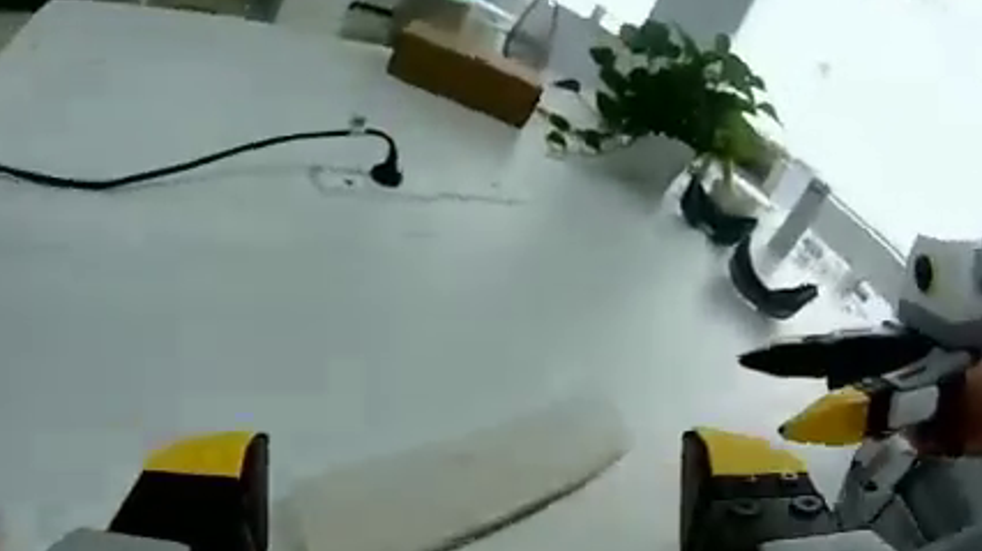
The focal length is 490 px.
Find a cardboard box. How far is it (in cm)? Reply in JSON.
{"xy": [436, 61], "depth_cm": 89.5}
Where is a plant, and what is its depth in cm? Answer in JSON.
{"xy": [683, 93], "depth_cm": 90.7}
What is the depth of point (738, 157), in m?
0.942
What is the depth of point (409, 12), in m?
3.754
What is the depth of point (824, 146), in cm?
206.5
